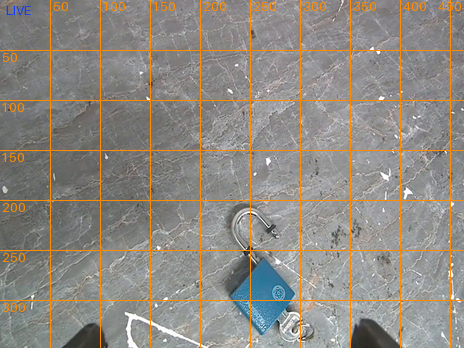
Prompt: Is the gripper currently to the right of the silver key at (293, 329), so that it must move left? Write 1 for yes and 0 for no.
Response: 0

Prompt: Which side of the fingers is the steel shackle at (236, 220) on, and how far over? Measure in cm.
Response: 0.7cm right

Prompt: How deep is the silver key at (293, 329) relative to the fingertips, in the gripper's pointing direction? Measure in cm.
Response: 9.2cm

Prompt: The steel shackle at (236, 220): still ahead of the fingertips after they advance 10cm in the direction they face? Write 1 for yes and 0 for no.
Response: 1

